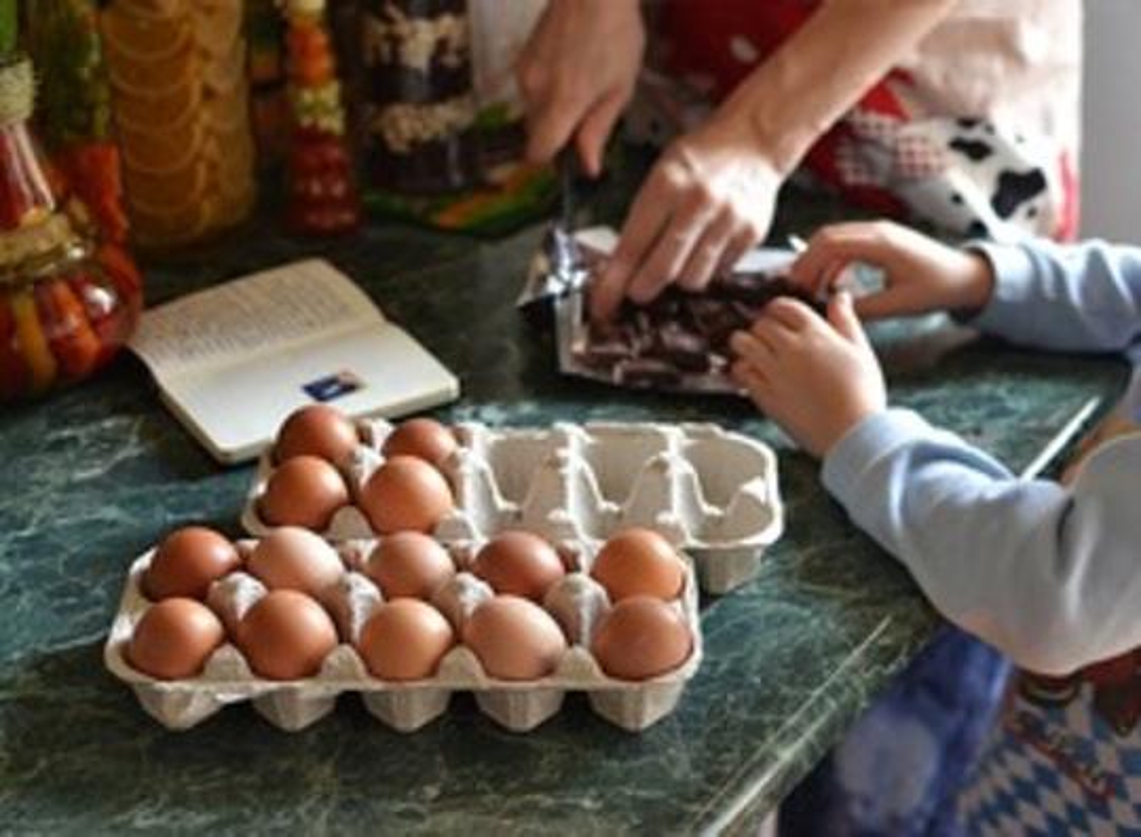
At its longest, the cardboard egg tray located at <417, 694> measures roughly 26 cm.
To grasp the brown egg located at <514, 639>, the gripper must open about 4 cm.
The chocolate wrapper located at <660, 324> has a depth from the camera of 155 cm.
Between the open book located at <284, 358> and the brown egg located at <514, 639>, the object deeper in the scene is the open book.
